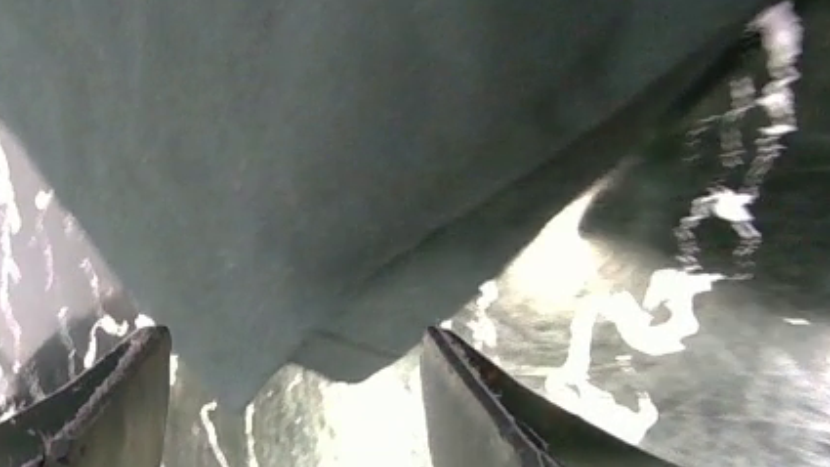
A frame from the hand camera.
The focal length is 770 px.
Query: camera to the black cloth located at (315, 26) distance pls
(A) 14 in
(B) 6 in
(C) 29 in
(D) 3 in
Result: B
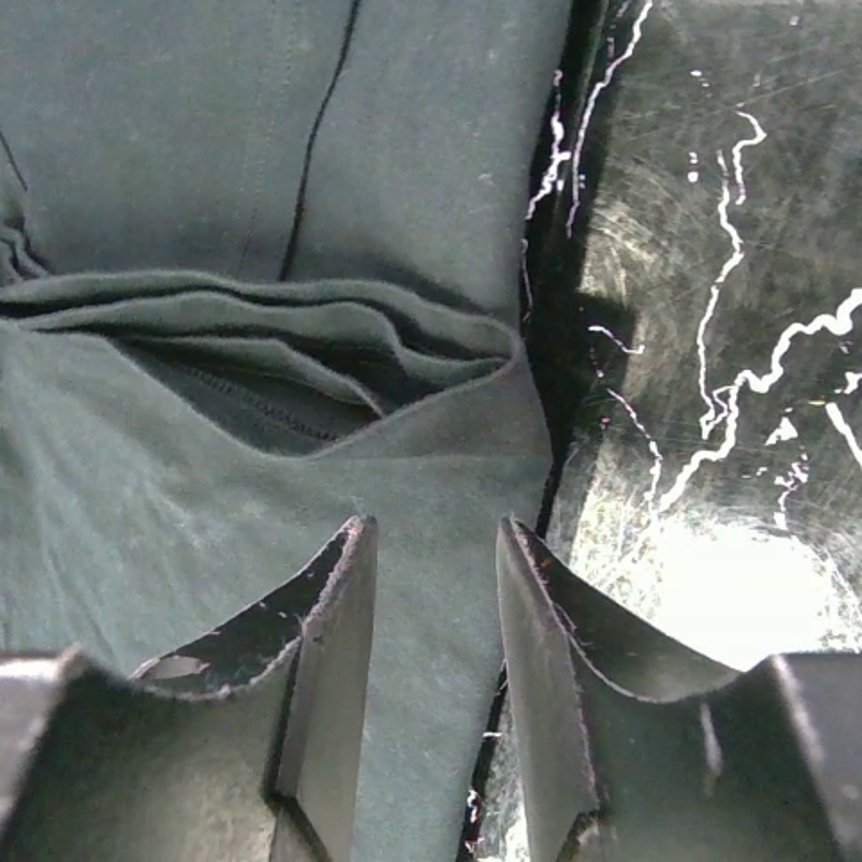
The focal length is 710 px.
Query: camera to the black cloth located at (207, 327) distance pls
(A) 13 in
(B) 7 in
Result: B
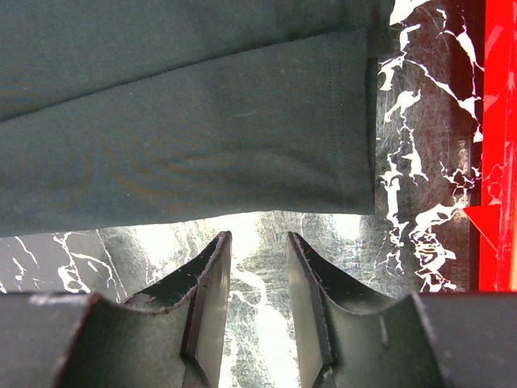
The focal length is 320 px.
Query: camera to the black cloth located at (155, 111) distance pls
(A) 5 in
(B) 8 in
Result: B
